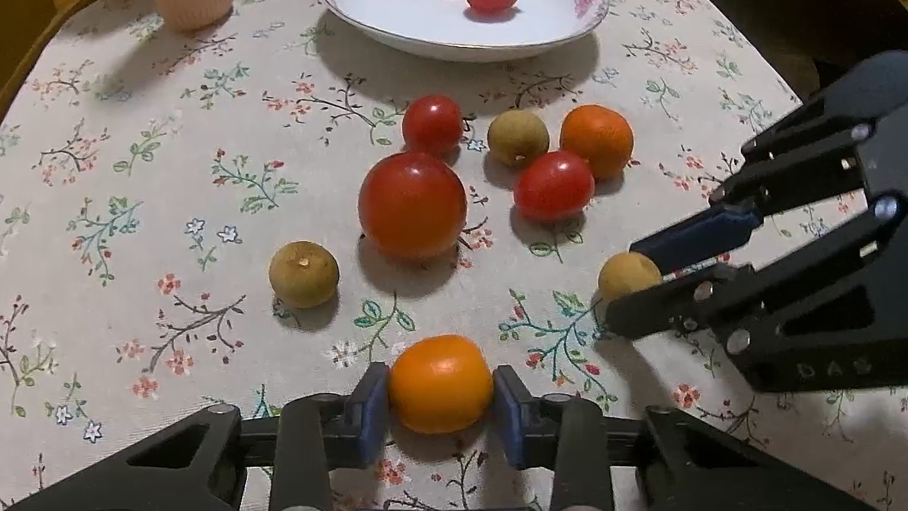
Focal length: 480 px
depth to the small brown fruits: 17 cm
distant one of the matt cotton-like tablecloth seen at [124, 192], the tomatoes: the matt cotton-like tablecloth
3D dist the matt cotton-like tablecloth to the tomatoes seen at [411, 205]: 16 cm
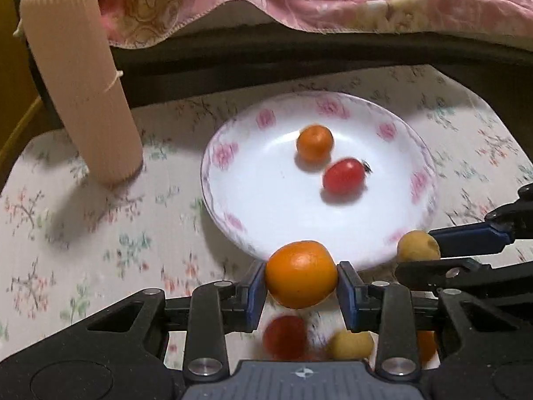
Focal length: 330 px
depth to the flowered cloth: 22 cm
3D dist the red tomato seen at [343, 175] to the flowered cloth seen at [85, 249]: 22 cm
